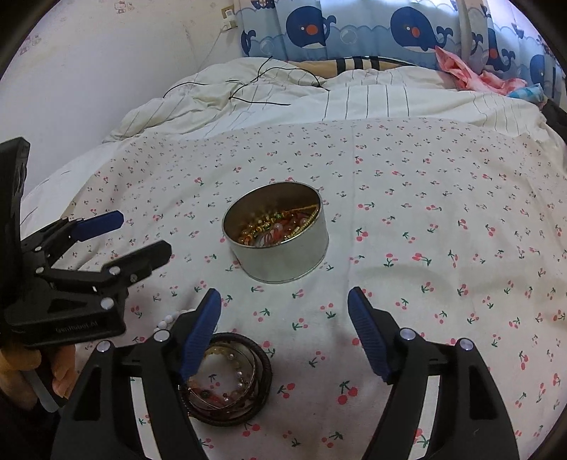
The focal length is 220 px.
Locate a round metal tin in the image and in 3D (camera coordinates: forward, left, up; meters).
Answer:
[284,262], at (0.182, 0.001, -0.021)

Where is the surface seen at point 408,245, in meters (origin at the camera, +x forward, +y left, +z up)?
(0.181, -0.115, -0.007)

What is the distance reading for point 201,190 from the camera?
0.338 metres

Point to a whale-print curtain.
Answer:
[354, 24]

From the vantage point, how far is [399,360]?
0.206 ft

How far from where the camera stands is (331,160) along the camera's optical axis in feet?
1.056

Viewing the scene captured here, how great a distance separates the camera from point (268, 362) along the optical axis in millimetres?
145

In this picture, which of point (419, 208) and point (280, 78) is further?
point (280, 78)

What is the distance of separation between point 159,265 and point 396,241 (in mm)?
201

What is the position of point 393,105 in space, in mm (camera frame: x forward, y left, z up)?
(440, -283, 346)

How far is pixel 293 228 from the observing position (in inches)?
9.04

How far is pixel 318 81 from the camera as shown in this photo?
0.702 meters

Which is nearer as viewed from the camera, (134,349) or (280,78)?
(134,349)

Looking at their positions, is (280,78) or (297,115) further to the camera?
(280,78)

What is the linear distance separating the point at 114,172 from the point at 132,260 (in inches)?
17.48

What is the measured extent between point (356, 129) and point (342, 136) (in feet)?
0.121

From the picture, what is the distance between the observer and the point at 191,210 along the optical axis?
0.304 m

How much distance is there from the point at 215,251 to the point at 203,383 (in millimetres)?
144

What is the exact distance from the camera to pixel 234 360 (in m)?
0.156
